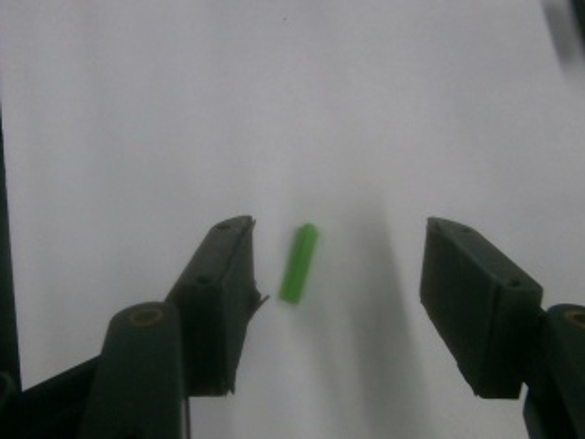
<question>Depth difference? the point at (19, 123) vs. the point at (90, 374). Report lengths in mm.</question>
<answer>75mm.</answer>
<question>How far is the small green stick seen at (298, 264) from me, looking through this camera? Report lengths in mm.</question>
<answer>126mm.</answer>
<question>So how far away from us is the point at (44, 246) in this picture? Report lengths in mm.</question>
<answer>135mm.</answer>
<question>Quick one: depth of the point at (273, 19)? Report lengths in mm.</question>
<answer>140mm.</answer>
